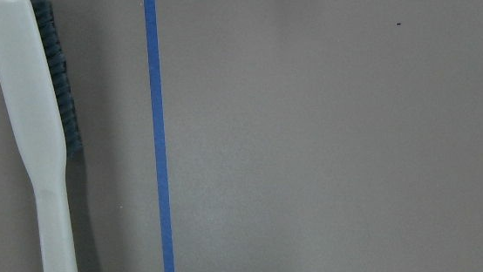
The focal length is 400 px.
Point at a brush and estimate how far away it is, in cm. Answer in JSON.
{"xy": [30, 59], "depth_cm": 31.6}
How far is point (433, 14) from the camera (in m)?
0.379
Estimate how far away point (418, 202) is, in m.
0.398
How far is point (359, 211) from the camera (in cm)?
39.6
